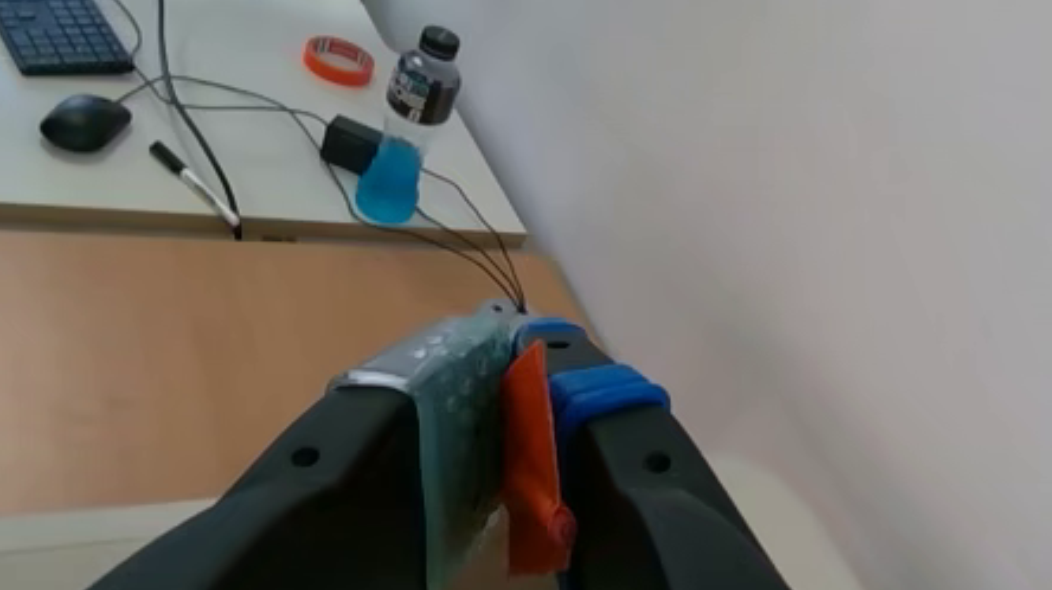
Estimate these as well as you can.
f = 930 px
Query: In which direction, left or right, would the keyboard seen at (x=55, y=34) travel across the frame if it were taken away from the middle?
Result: left
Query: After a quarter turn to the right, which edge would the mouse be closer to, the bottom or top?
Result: top
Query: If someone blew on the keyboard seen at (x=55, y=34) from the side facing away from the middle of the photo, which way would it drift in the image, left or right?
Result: right
